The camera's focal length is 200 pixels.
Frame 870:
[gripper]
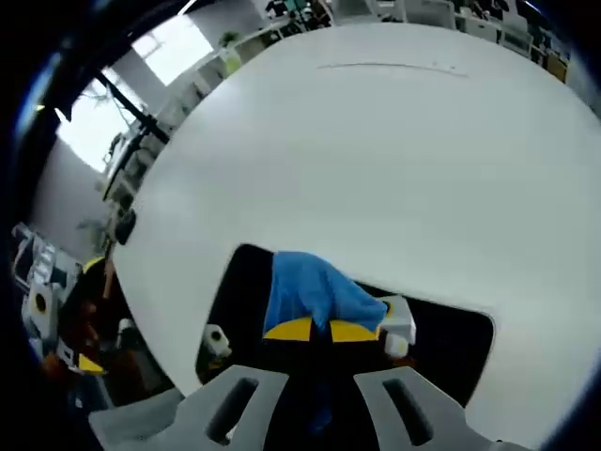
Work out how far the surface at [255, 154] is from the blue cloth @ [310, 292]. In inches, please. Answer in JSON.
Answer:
{"estimate_in": 7.7}
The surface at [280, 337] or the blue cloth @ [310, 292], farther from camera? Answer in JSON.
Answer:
{"estimate": "blue cloth @ [310, 292]"}
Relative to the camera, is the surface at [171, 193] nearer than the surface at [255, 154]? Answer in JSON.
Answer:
{"estimate": false}
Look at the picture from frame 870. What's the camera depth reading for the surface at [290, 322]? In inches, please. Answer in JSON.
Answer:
{"estimate_in": 3.9}
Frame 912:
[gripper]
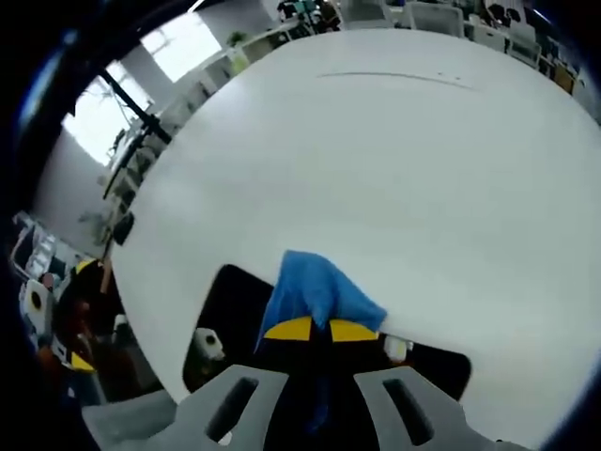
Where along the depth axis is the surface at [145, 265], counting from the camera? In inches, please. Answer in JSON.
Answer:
{"estimate_in": 9.6}
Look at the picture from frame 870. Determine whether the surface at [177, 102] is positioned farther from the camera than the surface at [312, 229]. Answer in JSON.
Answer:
{"estimate": true}
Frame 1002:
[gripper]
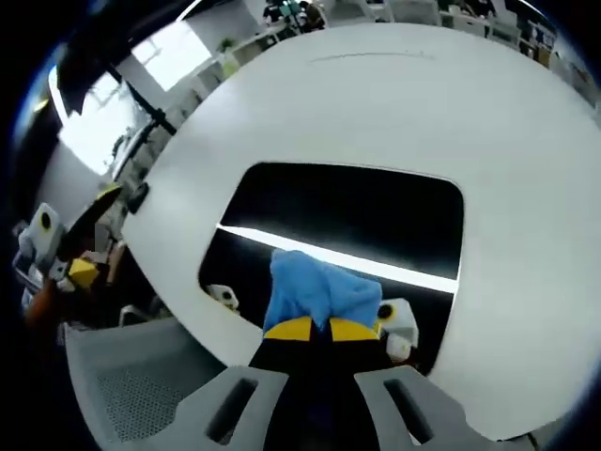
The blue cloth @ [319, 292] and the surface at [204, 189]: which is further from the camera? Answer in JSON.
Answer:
{"estimate": "surface at [204, 189]"}
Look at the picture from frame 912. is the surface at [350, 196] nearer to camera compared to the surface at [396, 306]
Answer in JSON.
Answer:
{"estimate": false}
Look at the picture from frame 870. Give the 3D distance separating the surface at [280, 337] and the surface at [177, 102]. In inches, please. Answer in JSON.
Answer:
{"estimate_in": 197.7}
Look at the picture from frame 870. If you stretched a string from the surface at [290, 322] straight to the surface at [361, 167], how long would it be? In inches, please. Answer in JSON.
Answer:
{"estimate_in": 5.7}
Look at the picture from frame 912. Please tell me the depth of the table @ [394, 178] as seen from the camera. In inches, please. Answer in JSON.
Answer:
{"estimate_in": 6.4}
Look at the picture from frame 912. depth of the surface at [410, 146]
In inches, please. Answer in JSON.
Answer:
{"estimate_in": 6.7}
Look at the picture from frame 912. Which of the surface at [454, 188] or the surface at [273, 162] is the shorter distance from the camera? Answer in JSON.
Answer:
{"estimate": "surface at [454, 188]"}
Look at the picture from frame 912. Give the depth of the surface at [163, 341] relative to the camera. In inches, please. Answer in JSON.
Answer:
{"estimate_in": 6.7}
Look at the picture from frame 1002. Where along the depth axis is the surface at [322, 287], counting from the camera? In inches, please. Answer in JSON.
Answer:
{"estimate_in": 4.3}
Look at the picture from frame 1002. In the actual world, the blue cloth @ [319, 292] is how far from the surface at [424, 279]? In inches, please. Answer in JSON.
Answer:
{"estimate_in": 2.8}
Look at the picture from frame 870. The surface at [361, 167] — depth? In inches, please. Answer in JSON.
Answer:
{"estimate_in": 6.8}
